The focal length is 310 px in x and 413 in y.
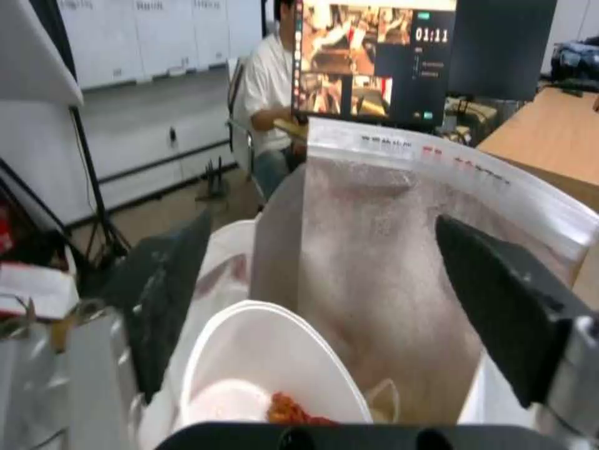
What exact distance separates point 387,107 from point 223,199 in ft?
6.54

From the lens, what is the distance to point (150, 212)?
2664 millimetres

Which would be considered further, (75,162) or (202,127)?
(202,127)

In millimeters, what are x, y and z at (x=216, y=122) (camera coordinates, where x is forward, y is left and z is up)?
(3047, 810, 772)

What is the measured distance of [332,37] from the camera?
122.6cm

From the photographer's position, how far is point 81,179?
7.855ft

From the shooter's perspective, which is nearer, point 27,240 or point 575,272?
point 575,272

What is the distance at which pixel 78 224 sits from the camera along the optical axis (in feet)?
8.06

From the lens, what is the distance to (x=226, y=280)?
1.020ft

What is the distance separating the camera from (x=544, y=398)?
0.08 m

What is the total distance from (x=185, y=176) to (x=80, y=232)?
3.082ft

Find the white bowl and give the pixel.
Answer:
(269,362)

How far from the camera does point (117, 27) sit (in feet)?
7.06

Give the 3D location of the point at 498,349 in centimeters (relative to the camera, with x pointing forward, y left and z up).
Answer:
(9.2, -6.3, -2.9)

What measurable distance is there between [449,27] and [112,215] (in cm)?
265.0

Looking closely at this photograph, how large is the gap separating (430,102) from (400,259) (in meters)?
1.03

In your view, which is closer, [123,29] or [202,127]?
[123,29]

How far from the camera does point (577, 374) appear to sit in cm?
6.8
